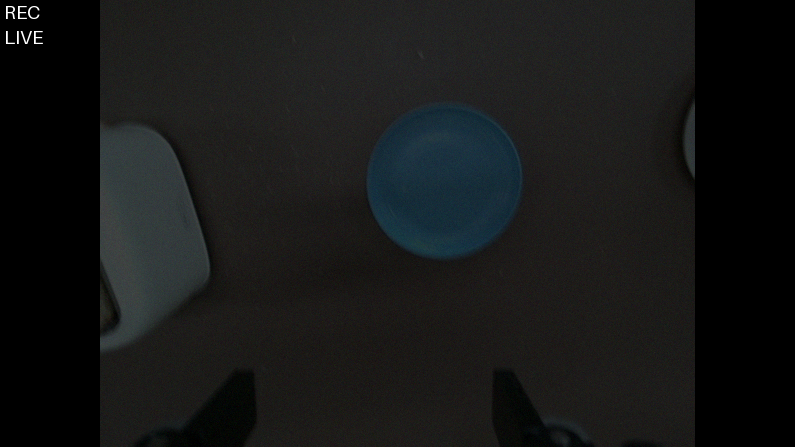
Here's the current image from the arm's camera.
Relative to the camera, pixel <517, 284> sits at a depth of 23 in.
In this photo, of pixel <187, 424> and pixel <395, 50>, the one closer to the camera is pixel <187, 424>.
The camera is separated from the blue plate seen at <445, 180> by 21 in.
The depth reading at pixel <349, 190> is 21 in.
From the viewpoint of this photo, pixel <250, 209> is 21 in away.
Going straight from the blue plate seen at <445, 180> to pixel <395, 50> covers 7 in.
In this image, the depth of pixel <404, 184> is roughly 21 in.
